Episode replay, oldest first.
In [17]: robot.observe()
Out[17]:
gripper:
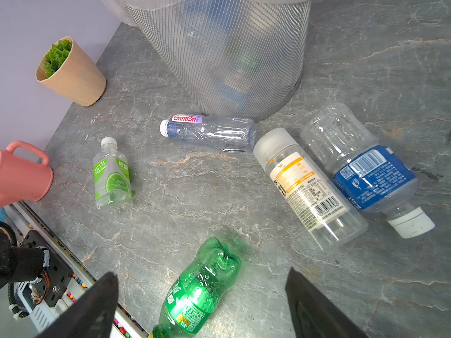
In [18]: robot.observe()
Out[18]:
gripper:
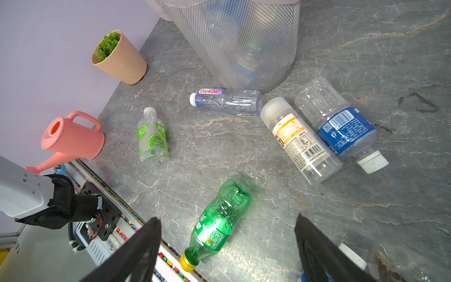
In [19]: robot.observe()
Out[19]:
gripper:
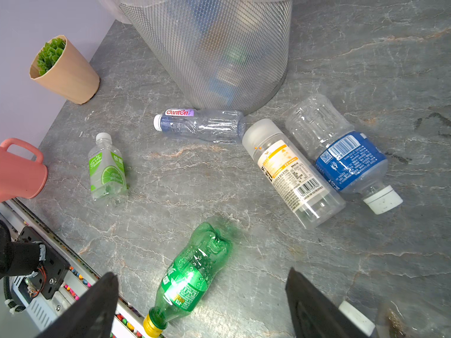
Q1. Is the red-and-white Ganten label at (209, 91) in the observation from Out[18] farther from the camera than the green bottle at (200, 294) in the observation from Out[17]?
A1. yes

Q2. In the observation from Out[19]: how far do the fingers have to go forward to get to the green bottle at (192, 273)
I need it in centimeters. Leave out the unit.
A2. 11.7

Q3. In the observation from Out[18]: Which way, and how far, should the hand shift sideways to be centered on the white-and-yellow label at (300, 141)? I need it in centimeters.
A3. 12.0 to the right

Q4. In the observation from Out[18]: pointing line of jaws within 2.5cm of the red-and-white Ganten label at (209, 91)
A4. no

